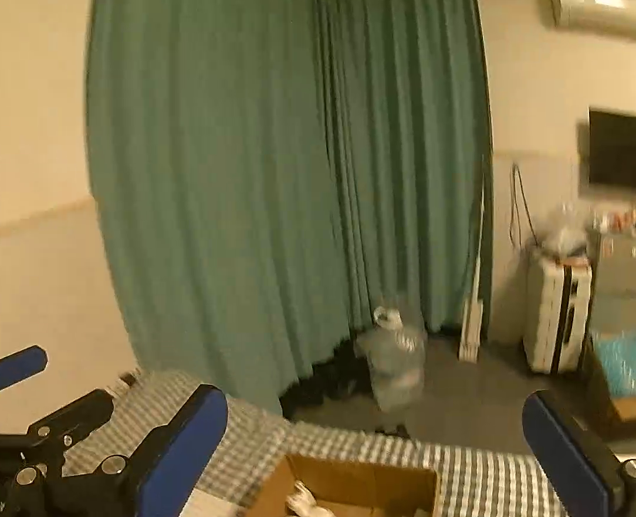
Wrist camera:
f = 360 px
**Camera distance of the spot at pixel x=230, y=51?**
~1.25 metres.

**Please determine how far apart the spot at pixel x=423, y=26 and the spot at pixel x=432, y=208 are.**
~1.12 metres.

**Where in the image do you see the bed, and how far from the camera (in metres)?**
x=493, y=470, 0.44 metres

